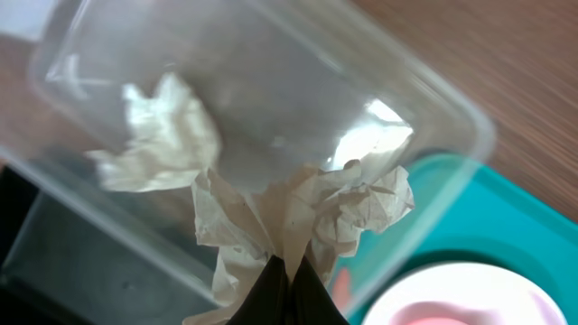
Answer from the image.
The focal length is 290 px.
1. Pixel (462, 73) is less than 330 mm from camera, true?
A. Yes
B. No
A. Yes
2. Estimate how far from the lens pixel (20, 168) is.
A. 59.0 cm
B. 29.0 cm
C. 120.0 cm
B. 29.0 cm
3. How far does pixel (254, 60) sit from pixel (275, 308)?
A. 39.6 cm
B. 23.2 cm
B. 23.2 cm
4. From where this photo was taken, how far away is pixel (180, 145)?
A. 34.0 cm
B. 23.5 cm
B. 23.5 cm
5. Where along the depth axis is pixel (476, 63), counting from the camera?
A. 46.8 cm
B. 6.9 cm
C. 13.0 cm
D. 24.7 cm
D. 24.7 cm
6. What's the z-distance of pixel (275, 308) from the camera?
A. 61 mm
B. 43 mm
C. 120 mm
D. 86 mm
A. 61 mm
